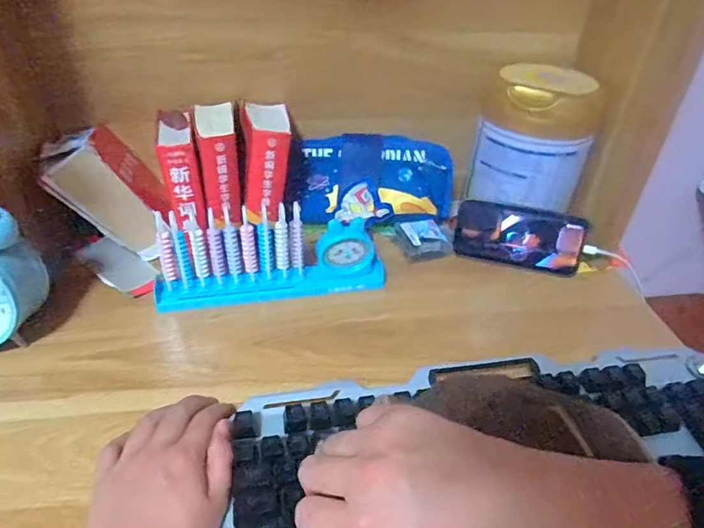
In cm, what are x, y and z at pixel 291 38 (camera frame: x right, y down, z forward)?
(-7.5, -28.0, 61.8)

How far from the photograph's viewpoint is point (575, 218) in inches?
22.65

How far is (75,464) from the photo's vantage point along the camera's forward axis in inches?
15.09

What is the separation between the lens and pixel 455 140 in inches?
26.30

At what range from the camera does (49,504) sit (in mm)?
361

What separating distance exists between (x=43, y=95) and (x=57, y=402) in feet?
1.094

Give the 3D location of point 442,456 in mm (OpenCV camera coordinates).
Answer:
(48, 102, 265)

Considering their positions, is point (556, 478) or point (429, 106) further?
point (429, 106)

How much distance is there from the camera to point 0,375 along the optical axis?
456 mm

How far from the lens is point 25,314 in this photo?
1.513ft

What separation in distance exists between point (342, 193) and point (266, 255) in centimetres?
14.5

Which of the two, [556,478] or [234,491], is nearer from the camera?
[556,478]

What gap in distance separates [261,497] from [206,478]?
40mm

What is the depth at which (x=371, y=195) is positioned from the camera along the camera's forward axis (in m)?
0.615

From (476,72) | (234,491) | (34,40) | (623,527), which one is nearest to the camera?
(623,527)

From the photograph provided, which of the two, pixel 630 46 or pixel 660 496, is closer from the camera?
pixel 660 496

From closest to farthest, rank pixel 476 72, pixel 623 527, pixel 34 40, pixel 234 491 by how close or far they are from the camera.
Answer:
1. pixel 623 527
2. pixel 234 491
3. pixel 34 40
4. pixel 476 72

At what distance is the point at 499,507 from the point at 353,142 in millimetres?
471

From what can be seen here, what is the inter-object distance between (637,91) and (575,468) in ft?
1.532

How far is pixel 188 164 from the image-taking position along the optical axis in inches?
20.63

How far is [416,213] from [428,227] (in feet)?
0.092

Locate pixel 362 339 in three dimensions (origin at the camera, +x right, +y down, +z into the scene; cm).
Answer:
(1.0, 7.6, 50.4)

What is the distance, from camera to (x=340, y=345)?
19.56 inches
